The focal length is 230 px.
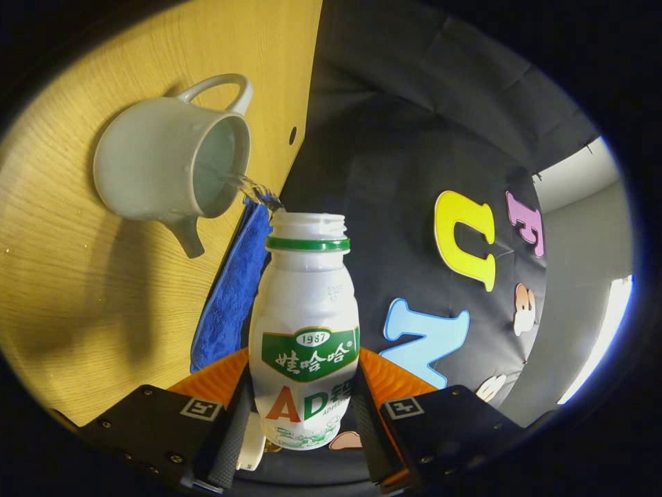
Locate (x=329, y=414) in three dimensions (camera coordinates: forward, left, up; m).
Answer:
(0.092, -0.004, -0.107)

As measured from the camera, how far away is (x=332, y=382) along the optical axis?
87 mm

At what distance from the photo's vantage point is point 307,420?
0.084 metres

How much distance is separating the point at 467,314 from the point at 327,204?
1.758ft

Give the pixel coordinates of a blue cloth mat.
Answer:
(228, 297)

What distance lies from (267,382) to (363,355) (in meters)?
0.058

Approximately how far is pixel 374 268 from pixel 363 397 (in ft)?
1.493

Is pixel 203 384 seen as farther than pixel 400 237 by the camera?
No

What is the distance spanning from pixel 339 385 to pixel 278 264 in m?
0.075

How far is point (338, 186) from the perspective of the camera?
580 mm

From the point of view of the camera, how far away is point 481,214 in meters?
0.630

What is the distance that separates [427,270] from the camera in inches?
21.28

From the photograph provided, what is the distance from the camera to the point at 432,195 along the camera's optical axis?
0.616 m

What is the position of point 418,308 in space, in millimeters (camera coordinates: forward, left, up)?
(507, -226, -169)

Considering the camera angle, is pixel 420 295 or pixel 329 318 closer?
pixel 329 318

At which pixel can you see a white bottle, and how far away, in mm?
(305, 304), 83 mm

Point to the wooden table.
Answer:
(65, 290)

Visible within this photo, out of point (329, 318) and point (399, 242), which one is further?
point (399, 242)

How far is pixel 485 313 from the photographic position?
543 millimetres

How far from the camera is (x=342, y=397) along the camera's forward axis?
0.094m

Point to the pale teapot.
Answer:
(148, 173)
